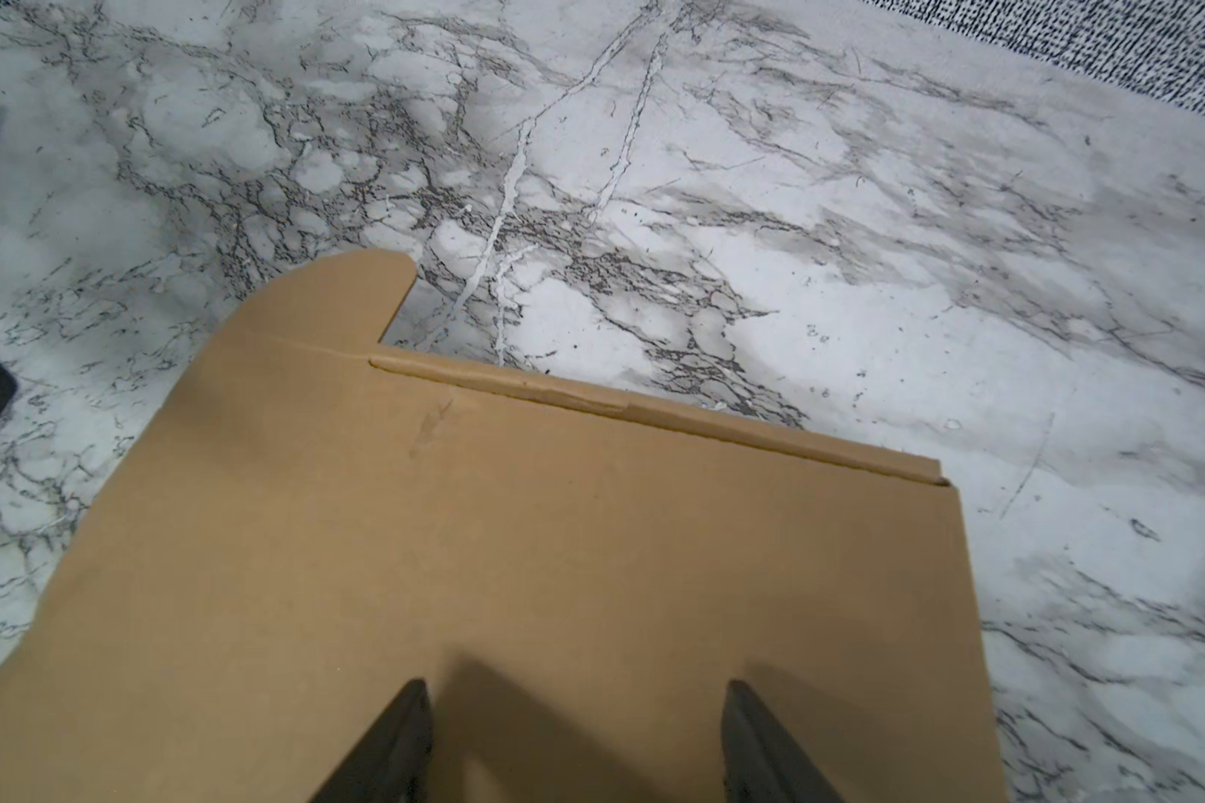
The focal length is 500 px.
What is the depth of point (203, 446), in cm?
12.2
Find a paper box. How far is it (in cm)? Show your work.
Pixel: (507, 524)
Endpoints: (56, 570), (970, 570)
Apparent size = 970 − 56 = 914 px
Real size ≈ 19.9 cm
Distance = focal length × real size ÷ apparent size = 500 × 19.9 ÷ 914 = 10.9 cm
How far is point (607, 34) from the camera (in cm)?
31.7
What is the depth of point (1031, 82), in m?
0.297
